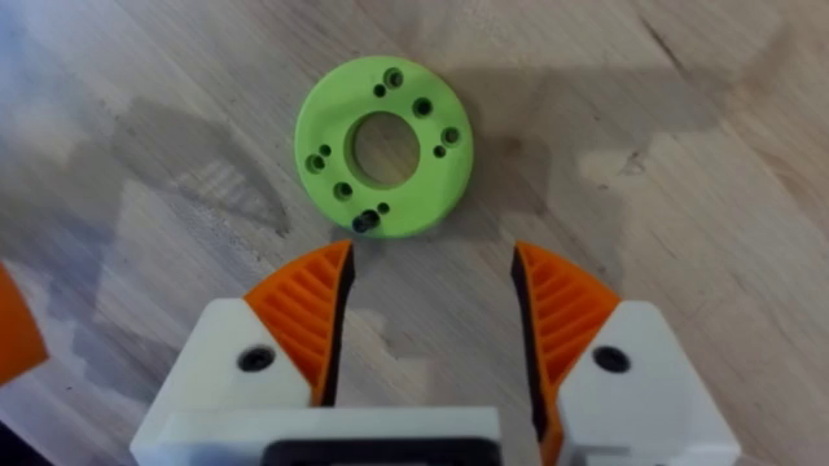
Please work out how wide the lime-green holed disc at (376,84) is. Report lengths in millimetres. 87mm
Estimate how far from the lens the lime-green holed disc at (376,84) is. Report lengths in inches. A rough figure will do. 9in
